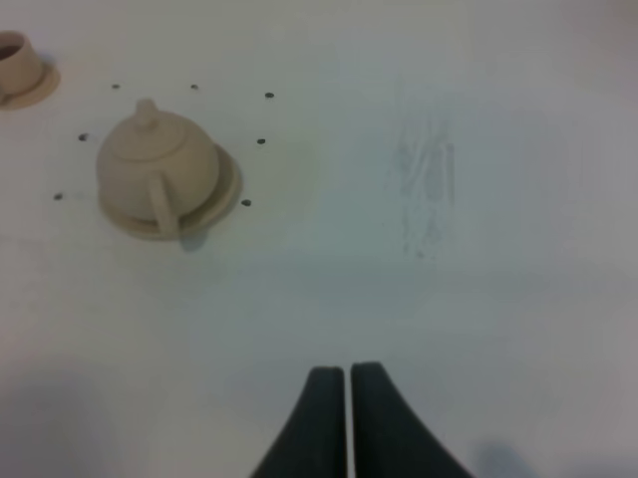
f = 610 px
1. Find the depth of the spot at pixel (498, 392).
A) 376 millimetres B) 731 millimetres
A) 376 millimetres
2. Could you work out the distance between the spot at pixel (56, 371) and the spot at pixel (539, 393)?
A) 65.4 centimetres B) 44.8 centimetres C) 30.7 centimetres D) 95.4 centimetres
C) 30.7 centimetres
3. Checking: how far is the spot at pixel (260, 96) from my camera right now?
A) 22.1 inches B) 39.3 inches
A) 22.1 inches
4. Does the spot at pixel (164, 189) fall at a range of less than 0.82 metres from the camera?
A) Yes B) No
A) Yes
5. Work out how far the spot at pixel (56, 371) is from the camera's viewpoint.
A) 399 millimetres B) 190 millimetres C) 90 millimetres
A) 399 millimetres
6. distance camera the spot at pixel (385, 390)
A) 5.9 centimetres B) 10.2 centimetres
B) 10.2 centimetres
